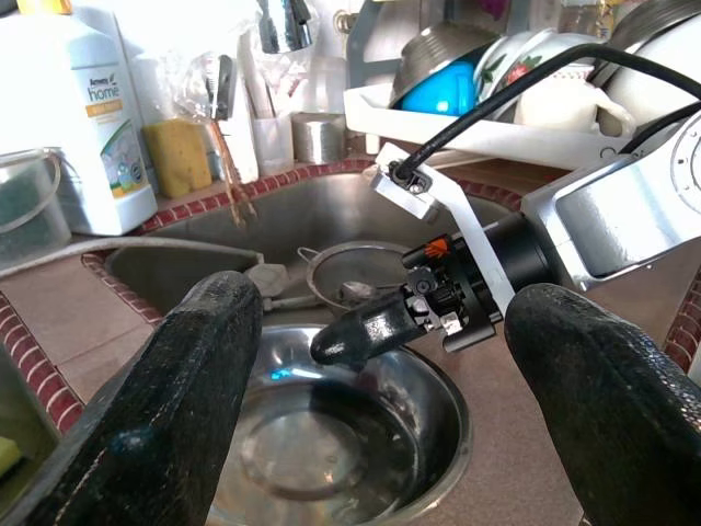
Q1. The spot at pixel (x=3, y=189) or the spot at pixel (x=277, y=235), farther from camera?
A1. the spot at pixel (x=277, y=235)

Q2. Guess how far the spot at pixel (x=541, y=116) is from the lens. Measure in mm.
A2. 488 mm

Q3. Please report the distance between the lens and the spot at pixel (x=77, y=124). Measure in mm.
A3. 404 mm

Q4. What's the depth of the spot at pixel (x=213, y=87) in this frame, in mm?
A4. 509 mm

Q5. The spot at pixel (x=590, y=183) and the spot at pixel (x=10, y=236): which one is nearer to the camera?
A5. the spot at pixel (x=590, y=183)

Q6. What is the Euclidean distance between the spot at pixel (x=77, y=124) and the spot at pixel (x=277, y=235), in mm?
A6. 284 mm

Q7. Taking depth into account, what's the distance between the spot at pixel (x=10, y=236) and the spot at pixel (x=3, y=189), in mm?
A7. 40 mm

Q8. How far apart, point to point, are the spot at pixel (x=541, y=116) and the spot at pixel (x=213, y=87), in mm?
A8. 373 mm

